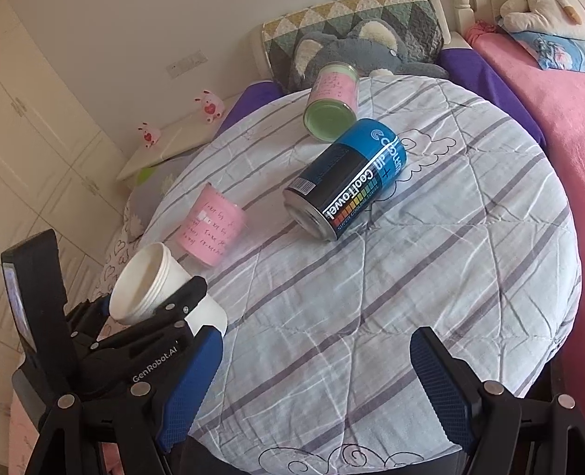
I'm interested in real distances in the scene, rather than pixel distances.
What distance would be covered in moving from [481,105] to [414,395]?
0.35m

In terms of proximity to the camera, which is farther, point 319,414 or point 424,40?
point 424,40

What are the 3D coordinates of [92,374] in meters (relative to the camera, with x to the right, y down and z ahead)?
(-0.110, 0.070, 0.114)

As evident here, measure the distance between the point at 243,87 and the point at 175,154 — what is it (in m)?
0.47

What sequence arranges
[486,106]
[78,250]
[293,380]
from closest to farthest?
[293,380] → [486,106] → [78,250]

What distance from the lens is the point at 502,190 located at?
20.8 cm

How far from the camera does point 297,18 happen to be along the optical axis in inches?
34.16

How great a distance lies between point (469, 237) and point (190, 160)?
1.14 meters

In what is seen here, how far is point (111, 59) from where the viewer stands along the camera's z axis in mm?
1189

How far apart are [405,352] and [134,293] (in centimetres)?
21.1

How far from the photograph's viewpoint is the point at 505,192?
205 millimetres

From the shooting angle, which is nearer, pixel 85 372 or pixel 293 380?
pixel 85 372

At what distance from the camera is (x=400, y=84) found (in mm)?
373

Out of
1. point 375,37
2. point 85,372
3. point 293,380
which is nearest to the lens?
point 85,372

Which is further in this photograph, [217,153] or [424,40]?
[424,40]

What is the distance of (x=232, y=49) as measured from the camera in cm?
112.7

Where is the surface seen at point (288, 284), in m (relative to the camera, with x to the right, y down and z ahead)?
(-0.004, 0.041, 0.249)

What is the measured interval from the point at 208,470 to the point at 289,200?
412 mm

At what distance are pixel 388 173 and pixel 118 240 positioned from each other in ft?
5.06

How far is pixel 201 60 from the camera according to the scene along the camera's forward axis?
3.917 ft

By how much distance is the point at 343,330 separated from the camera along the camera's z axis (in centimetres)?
20.2

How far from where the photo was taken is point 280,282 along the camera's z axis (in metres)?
0.25

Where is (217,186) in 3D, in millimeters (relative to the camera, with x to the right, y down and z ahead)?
(-107, -73, 395)
